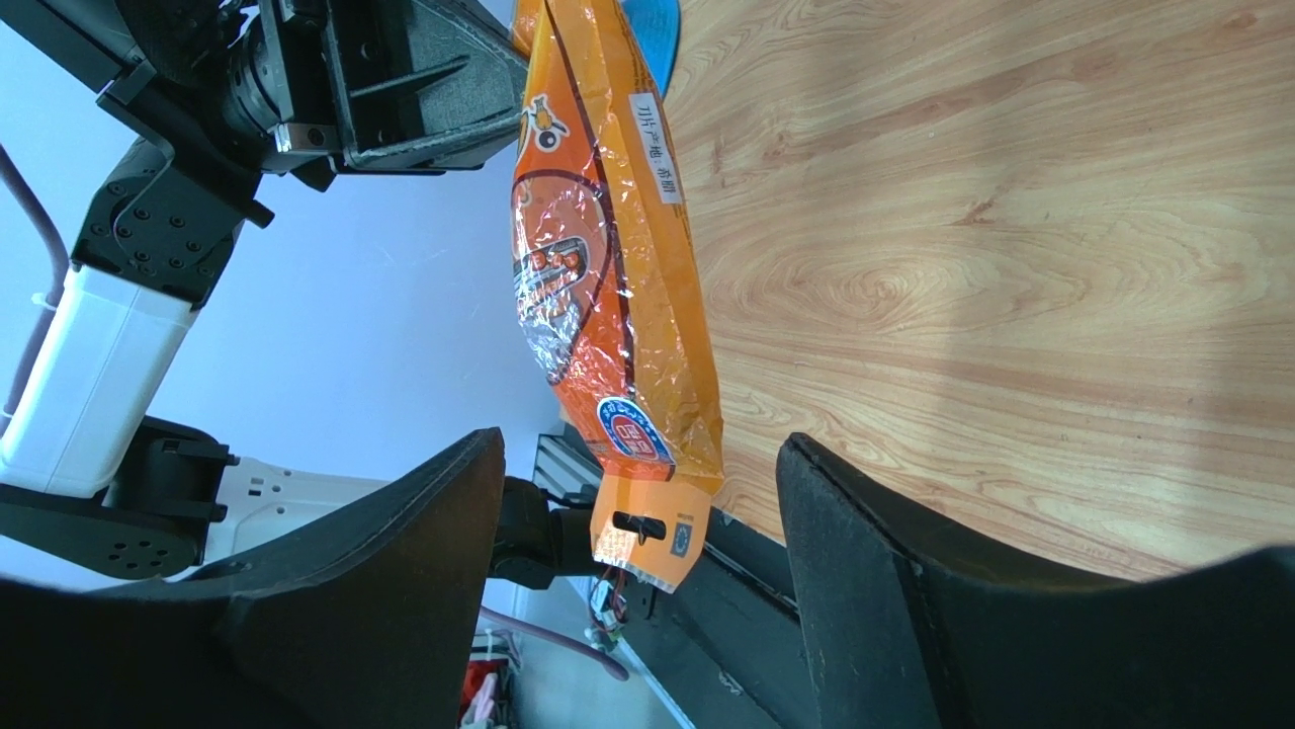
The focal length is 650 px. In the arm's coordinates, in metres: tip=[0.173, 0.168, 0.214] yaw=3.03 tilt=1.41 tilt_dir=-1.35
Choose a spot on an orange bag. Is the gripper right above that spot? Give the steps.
Orange bag: pixel (604, 269)
Where the gripper would land: (713, 444)
Offset right in the picture ≈ -0.003 m
Offset up in the picture ≈ 0.042 m
Picture right, in the arm's axes = (cos(yaw), sin(yaw)) = (cos(3.03), sin(3.03)) = (-0.994, 0.111)
Picture up, in the arm's axes = (-sin(yaw), cos(yaw)) = (-0.111, -0.994)
Move = offset right * picture right + offset up * picture up = -0.003 * (-0.994, 0.111) + 0.042 * (-0.111, -0.994) = (-0.002, -0.042) m
New position = tip + move = (0.173, 0.168) + (-0.002, -0.042) = (0.171, 0.126) m
Distance to move = sqrt((-0.002)^2 + (-0.042)^2) = 0.042 m
Lined up (within 0.02 m)? 0.042 >= 0.02, so no
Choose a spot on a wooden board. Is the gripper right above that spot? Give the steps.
Wooden board: pixel (986, 173)
Where the gripper would land: (713, 444)
Offset right in the picture ≈ -0.036 m (measured in the arm's xy plane; from this camera angle, the point appears right of the landing spot)
Offset up in the picture ≈ 0.156 m
Picture right, in the arm's axes = (cos(yaw), sin(yaw)) = (cos(3.03), sin(3.03)) = (-0.994, 0.111)
Picture up, in the arm's axes = (-sin(yaw), cos(yaw)) = (-0.111, -0.994)
Move = offset right * picture right + offset up * picture up = -0.036 * (-0.994, 0.111) + 0.156 * (-0.111, -0.994) = (0.018, -0.159) m
New position = tip + move = (0.173, 0.168) + (0.018, -0.159) = (0.191, 0.009) m
Distance to move = sqrt(0.018^2 + (-0.159)^2) = 0.160 m
Lined up (within 0.02 m)? 0.160 >= 0.02, so no
